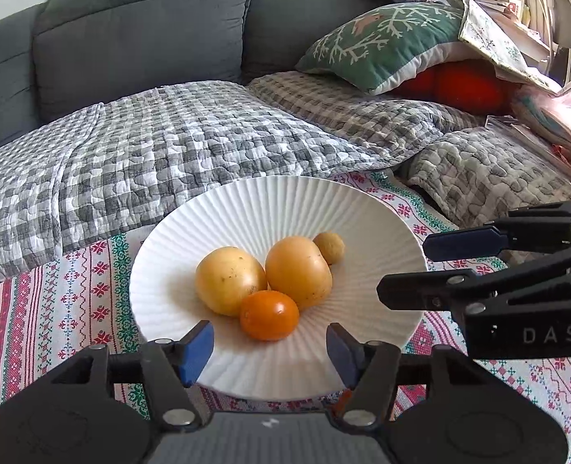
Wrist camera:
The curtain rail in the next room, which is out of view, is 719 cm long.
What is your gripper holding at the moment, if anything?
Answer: Nothing.
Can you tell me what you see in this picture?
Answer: A white ribbed bowl holding a few round, fruit-like items sits on a patterned cloth in front of a grey sofa with a quilted cover, with black gripper parts in the foreground.
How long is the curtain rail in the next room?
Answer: The curtain rail in the next room is 719 cm long.
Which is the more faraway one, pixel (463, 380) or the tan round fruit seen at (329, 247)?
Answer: tan round fruit seen at (329, 247)
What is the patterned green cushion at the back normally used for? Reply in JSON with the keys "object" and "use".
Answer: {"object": "cushion", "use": "resting or leaning on for comfort"}
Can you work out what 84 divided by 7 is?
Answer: 84 divided by 7 is 12.
